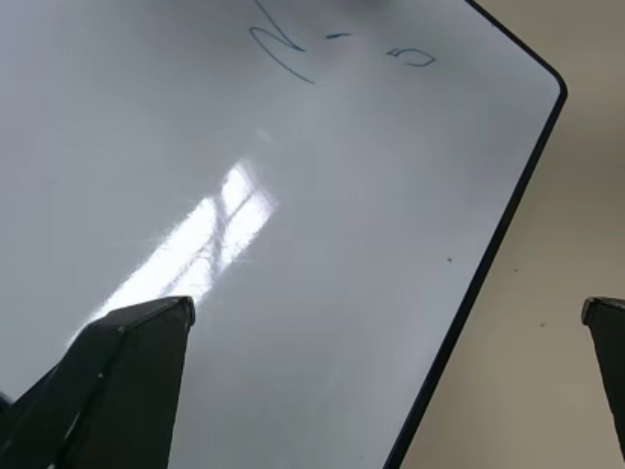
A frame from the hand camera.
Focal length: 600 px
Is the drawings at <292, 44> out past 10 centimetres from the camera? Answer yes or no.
Yes

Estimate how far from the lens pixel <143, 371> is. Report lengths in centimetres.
Somewhere near 7.9 centimetres.

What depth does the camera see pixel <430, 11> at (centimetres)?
Roughly 25.3 centimetres from the viewpoint.

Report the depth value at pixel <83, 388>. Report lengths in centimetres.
Somewhere near 6.6 centimetres.

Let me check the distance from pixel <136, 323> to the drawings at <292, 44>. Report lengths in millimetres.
Close to 152 millimetres.

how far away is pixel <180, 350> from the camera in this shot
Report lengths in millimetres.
About 100 millimetres from the camera.

